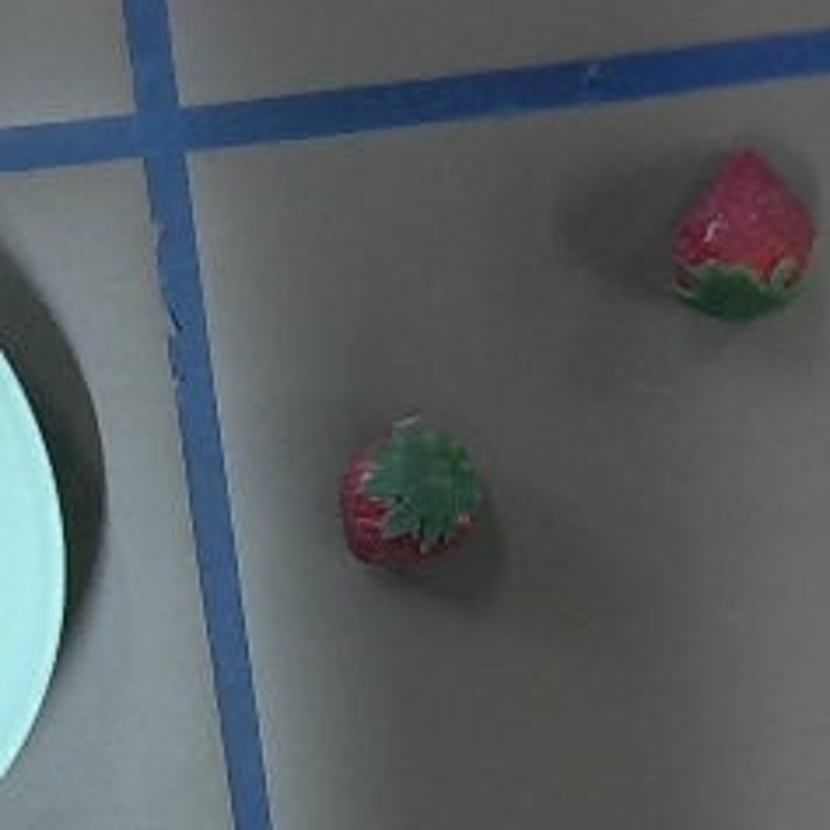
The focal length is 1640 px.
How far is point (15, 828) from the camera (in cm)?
42.8
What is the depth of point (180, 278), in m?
0.38
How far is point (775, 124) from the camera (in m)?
0.38
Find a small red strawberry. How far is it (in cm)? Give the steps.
Position in the image: (744, 239)
Edge pixels: (700, 309), (787, 190)
Apparent size = √((787 − 700)² + (309 − 190)²) = 147 px
Physical size ≈ 3.1 cm
Depth = focal length × physical size ÷ apparent size = 1640 × 3.1 ÷ 147 = 34.6 cm
